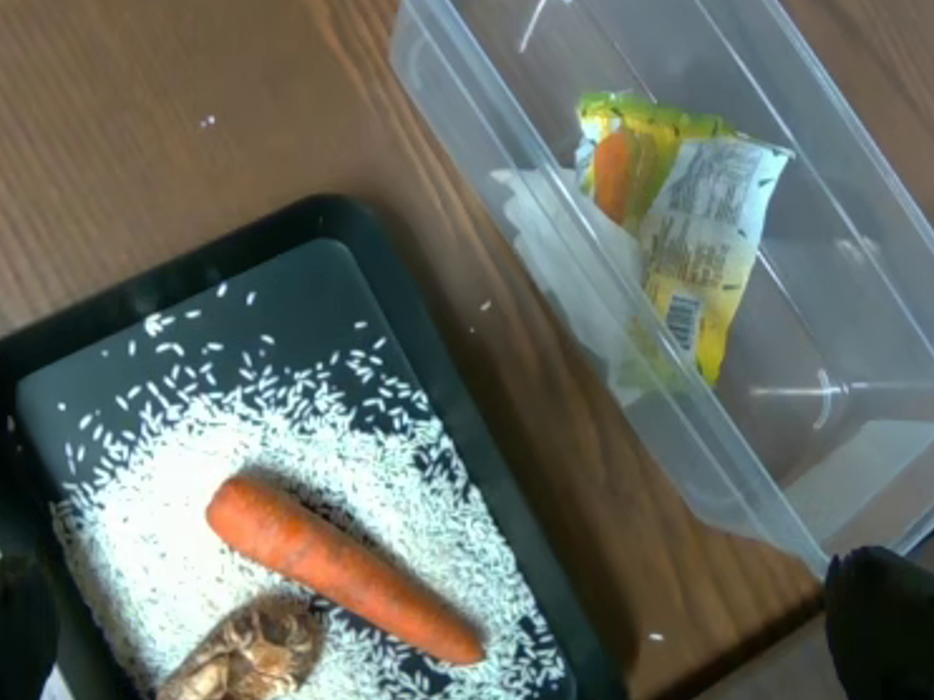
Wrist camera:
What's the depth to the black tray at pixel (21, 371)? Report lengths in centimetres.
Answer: 34.0 centimetres
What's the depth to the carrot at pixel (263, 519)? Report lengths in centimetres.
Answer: 33.2 centimetres
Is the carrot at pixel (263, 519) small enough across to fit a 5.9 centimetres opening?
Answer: yes
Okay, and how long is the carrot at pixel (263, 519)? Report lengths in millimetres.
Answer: 132 millimetres
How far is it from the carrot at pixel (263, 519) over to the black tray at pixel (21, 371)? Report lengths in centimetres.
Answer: 11.9 centimetres
